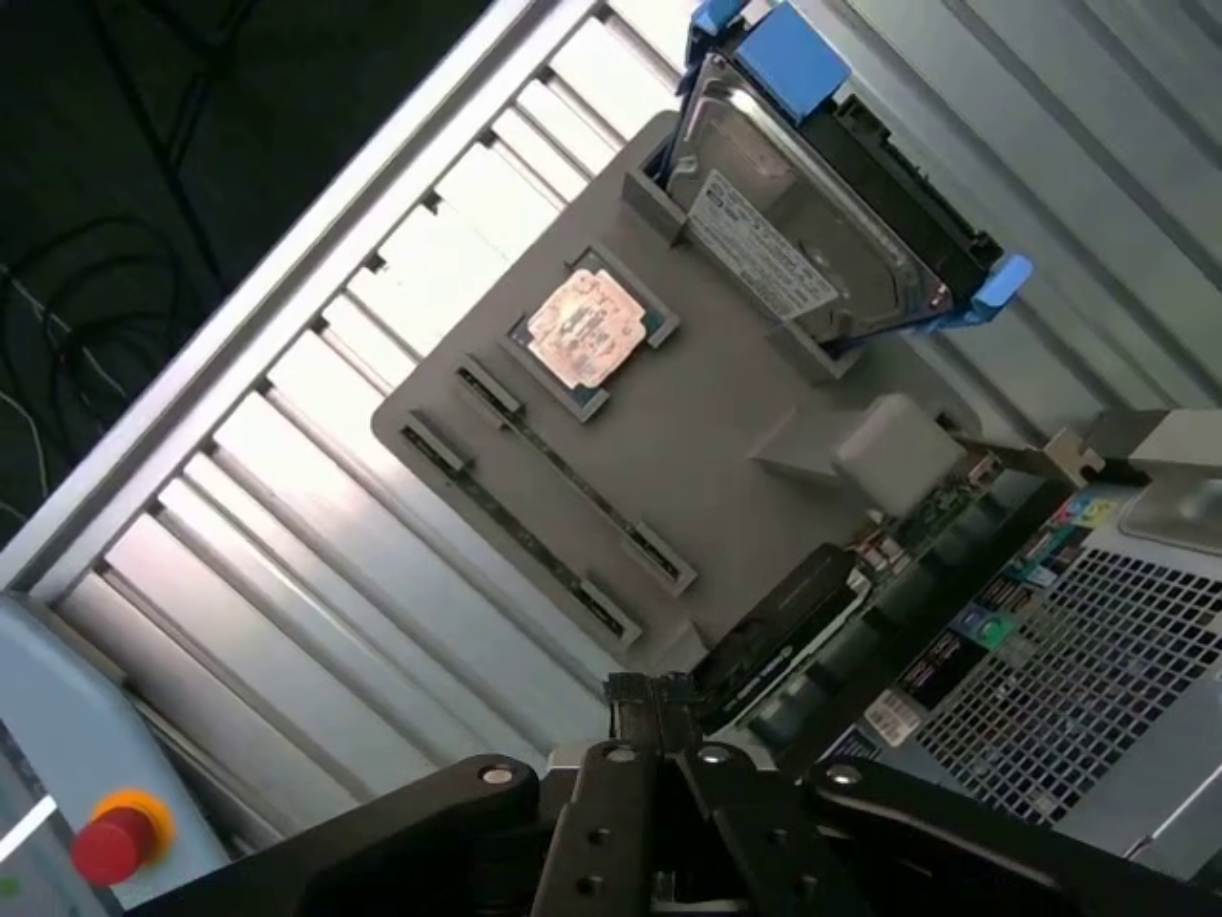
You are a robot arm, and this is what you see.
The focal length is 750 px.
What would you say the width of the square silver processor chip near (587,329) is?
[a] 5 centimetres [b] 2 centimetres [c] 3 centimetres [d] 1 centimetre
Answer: a
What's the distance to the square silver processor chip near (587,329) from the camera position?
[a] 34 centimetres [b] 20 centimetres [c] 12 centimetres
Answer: a
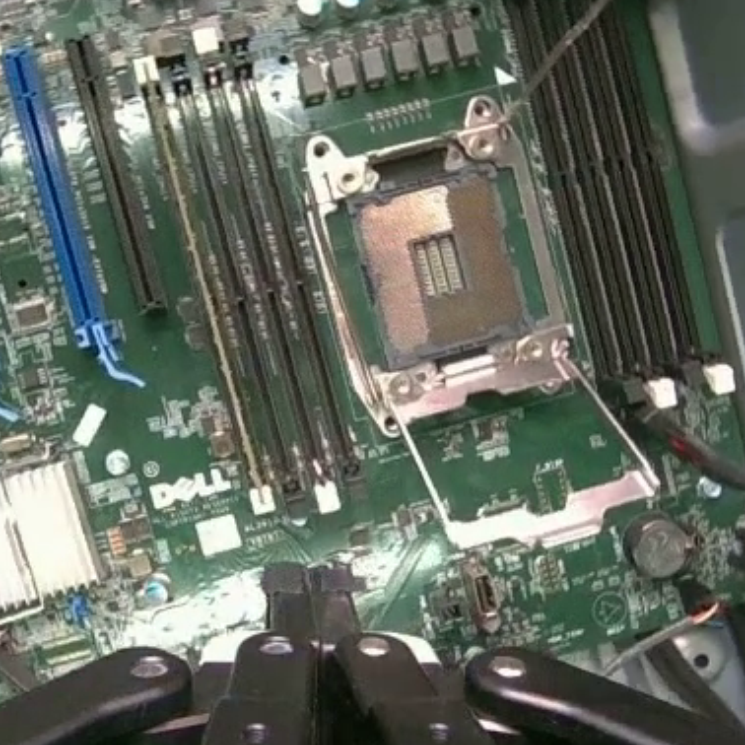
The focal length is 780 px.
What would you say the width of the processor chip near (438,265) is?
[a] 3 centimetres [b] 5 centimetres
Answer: b
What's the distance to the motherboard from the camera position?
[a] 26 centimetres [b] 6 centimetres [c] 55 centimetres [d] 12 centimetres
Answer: a
